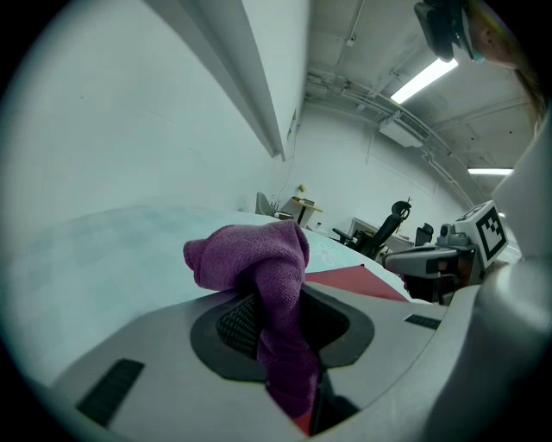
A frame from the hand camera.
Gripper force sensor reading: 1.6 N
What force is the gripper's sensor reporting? The gripper's force sensor reports 1.6 N.
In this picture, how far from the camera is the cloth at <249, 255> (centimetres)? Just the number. 8.2
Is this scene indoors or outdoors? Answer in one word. Indoors
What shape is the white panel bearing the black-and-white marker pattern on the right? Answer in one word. Square
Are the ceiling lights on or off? They are on
